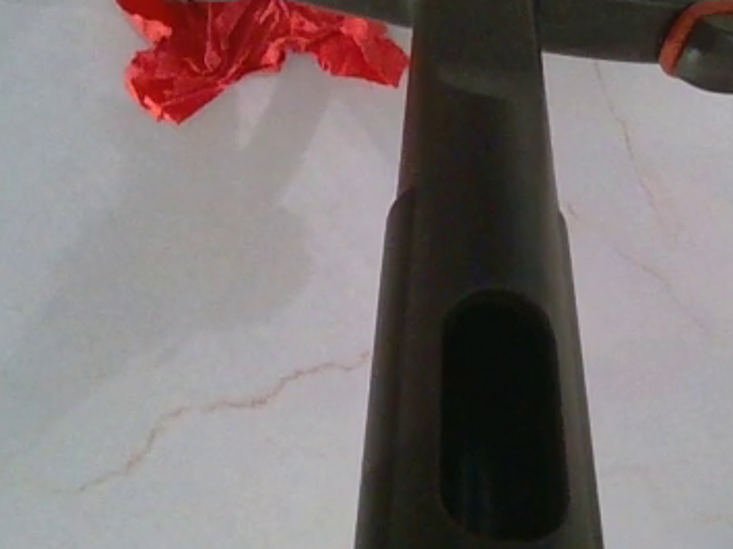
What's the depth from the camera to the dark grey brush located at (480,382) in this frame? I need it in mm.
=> around 88mm
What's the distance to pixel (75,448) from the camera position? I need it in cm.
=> around 22.7cm
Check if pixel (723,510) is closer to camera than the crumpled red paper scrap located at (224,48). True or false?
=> false
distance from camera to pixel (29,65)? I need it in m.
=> around 0.209m
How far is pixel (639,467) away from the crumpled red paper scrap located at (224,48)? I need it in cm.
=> around 18.6cm
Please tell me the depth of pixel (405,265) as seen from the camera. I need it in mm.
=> around 96mm
